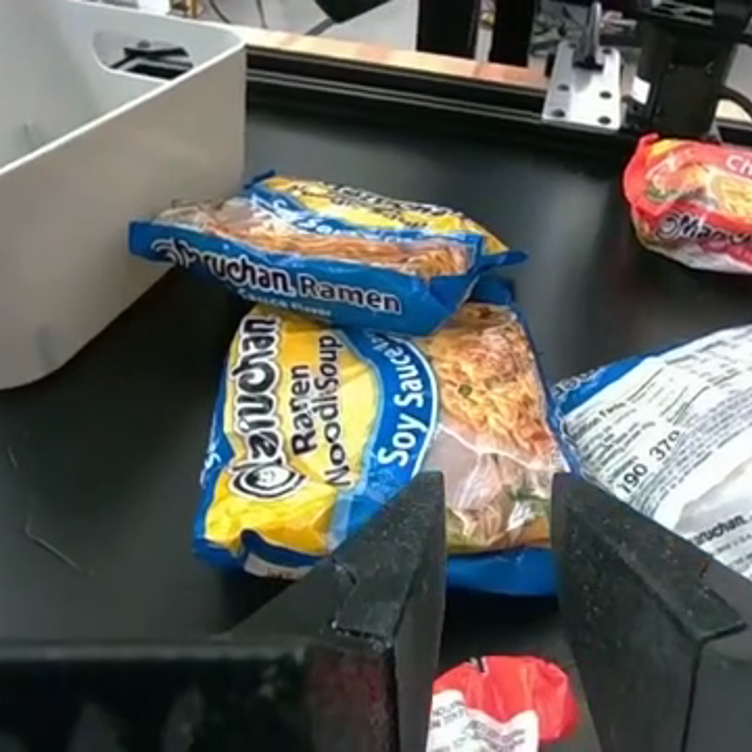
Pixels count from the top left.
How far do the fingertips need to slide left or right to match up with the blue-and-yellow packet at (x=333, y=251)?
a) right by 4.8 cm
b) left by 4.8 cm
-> b)
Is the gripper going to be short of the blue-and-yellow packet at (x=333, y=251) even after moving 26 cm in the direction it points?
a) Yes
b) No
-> b)
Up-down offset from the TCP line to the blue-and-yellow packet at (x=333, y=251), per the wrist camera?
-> Up by 1.7 cm.
